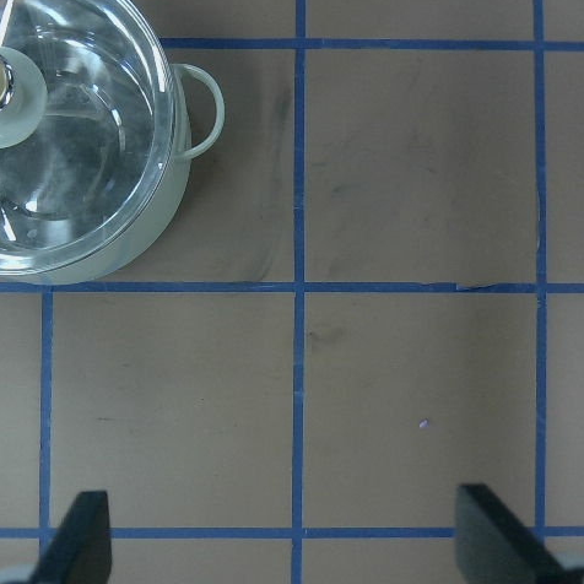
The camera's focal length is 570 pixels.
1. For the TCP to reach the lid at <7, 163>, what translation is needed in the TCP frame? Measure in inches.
left 8.2; up 5.3; forward 13.4
